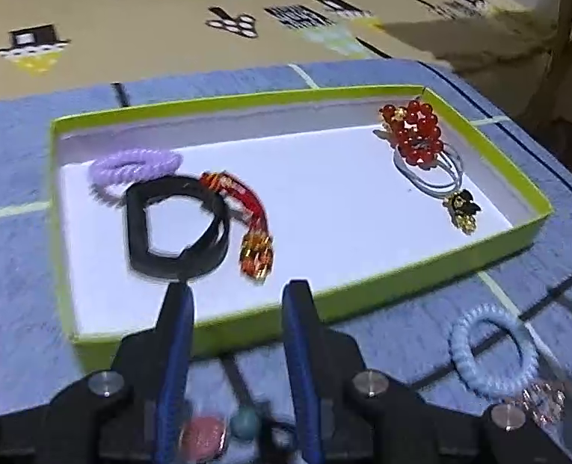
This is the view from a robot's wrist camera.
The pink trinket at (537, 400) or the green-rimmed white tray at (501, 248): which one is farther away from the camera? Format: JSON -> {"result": "green-rimmed white tray"}
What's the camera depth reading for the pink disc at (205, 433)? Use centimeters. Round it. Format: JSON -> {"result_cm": 16}
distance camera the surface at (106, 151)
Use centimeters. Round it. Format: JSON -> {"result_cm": 26}
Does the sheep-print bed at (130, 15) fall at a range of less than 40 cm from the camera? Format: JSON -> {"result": false}
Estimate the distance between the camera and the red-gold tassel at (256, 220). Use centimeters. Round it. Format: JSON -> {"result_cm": 24}
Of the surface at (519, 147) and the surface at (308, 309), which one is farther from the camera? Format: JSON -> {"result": "surface at (519, 147)"}
